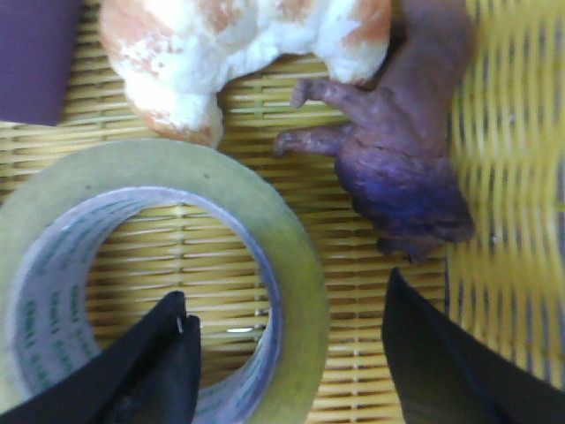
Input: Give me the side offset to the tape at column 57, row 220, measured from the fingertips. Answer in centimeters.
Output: 7.0 cm left.
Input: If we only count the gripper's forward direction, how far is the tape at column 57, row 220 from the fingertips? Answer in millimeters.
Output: 22 mm.
